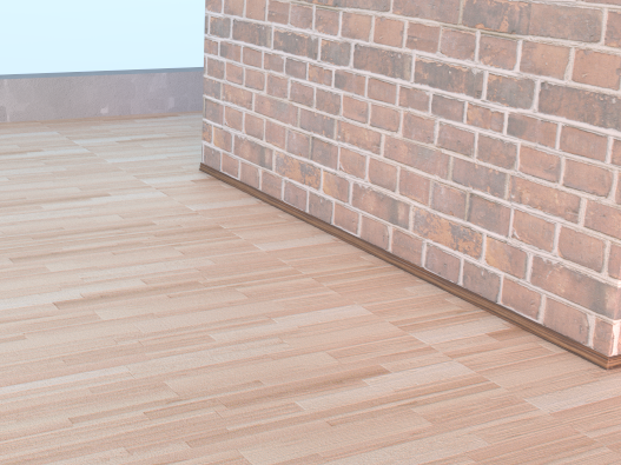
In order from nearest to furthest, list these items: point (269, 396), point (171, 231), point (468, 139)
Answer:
point (269, 396)
point (468, 139)
point (171, 231)

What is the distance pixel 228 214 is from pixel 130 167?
51 centimetres

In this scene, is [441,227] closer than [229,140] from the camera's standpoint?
Yes

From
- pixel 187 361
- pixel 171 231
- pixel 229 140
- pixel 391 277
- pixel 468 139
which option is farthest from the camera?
pixel 229 140

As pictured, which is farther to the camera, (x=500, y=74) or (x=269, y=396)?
(x=500, y=74)

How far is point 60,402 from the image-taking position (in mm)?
1419

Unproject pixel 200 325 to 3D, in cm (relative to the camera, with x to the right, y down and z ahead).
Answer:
(-18, 15, 171)

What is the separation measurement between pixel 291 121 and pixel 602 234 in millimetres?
917

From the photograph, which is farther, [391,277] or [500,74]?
[391,277]

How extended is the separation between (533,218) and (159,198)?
40.8 inches

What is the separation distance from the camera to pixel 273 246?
2150 mm

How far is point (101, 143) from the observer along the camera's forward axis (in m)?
3.04

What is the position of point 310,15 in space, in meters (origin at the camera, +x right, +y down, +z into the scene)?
(0.00, -0.47, 2.24)

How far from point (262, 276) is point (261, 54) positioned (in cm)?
68

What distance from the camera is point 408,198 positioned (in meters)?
2.02

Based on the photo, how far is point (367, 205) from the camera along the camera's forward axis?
7.01 ft

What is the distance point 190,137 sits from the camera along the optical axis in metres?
3.19

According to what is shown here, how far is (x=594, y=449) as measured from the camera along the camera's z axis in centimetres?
138

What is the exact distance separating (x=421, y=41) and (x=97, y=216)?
84cm

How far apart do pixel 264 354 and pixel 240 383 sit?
0.11 m

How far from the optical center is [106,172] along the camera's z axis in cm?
270

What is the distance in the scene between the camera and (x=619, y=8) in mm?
1538

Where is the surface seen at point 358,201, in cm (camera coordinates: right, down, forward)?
(10, -6, 216)
